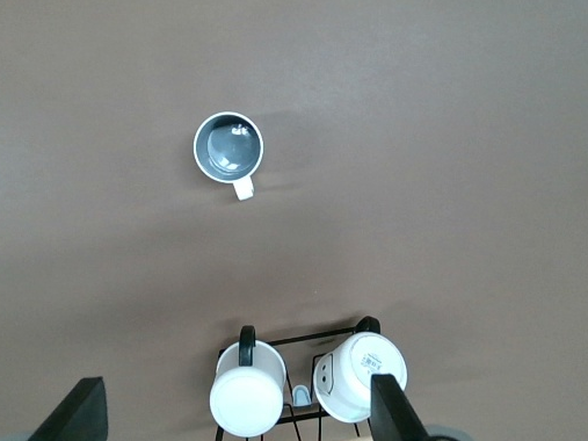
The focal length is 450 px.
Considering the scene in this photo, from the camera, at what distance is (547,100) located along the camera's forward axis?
61.3cm

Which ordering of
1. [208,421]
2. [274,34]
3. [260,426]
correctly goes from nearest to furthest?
[260,426]
[274,34]
[208,421]

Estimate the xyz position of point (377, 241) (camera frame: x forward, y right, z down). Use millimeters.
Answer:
(632, 115, 30)

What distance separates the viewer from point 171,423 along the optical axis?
26.10 inches

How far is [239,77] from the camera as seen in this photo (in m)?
0.594

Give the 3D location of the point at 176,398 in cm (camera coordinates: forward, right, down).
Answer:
(65.7, -17.5, 26.5)

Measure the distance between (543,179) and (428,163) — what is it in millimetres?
160

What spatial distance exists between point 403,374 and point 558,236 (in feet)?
1.042

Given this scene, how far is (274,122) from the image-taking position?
60.4 centimetres

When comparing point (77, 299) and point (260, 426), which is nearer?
point (260, 426)

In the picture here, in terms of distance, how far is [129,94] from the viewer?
1.936 ft

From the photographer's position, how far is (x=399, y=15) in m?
0.590

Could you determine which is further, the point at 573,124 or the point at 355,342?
the point at 573,124

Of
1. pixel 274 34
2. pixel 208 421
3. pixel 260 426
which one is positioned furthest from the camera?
pixel 208 421

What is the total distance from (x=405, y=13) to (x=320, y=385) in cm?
48.4

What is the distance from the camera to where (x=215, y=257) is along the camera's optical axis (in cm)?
62.6

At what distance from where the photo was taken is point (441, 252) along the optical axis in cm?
63.7

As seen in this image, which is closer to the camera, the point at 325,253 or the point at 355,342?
the point at 355,342

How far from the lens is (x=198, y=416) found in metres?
0.663

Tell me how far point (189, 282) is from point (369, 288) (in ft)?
0.834

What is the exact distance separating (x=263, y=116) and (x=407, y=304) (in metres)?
0.331

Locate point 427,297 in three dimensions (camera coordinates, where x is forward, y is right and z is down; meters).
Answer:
(0.646, 0.188, 0.109)

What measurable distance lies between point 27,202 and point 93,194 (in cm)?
9.5
